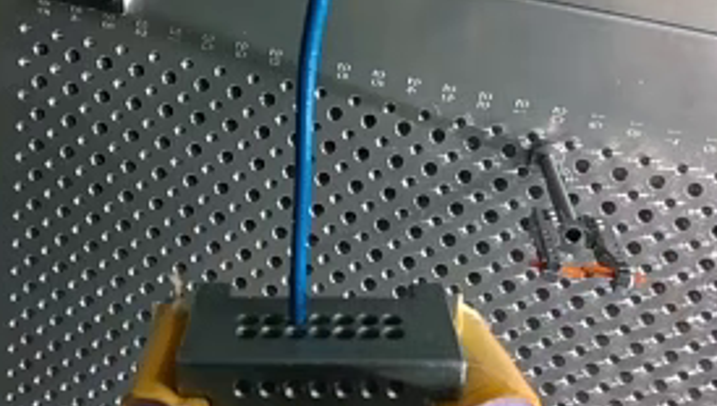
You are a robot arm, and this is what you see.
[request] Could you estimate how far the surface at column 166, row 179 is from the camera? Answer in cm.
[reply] 47.8 centimeters.
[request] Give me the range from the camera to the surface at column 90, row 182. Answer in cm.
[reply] 48.5 centimeters.
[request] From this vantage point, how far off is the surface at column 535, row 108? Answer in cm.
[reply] 43.8 centimeters.
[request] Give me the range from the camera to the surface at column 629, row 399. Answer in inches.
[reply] 19.1 inches.
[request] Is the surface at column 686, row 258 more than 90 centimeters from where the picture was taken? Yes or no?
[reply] No.
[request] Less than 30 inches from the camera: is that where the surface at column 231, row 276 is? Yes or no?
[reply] Yes.
